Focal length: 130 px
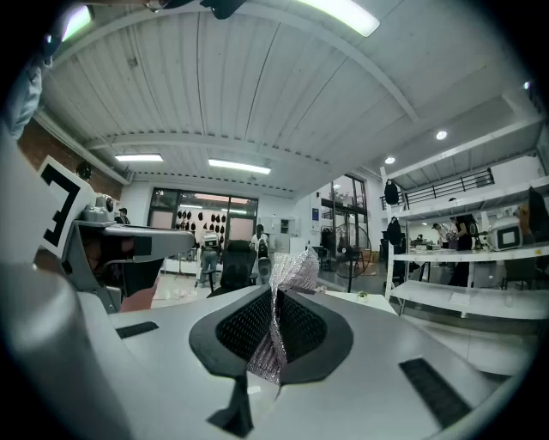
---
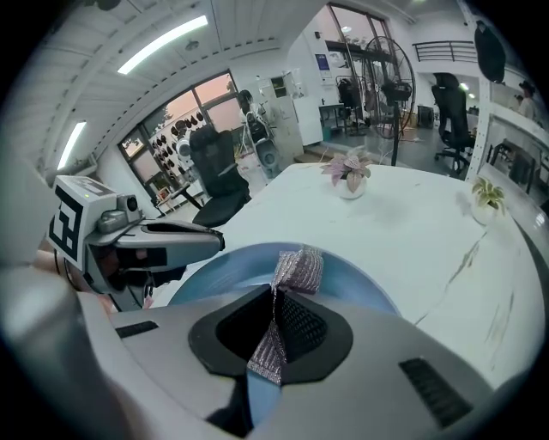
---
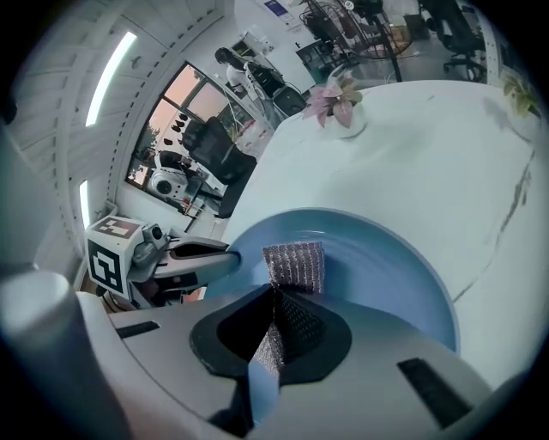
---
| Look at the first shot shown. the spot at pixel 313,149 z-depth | 2.21 meters |
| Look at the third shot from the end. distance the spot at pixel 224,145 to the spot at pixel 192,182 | 2.15 meters |
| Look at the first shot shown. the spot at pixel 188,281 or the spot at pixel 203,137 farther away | The spot at pixel 188,281 |
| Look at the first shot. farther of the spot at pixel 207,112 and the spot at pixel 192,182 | The spot at pixel 192,182 |
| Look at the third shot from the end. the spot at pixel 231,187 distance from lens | 3.74 meters |
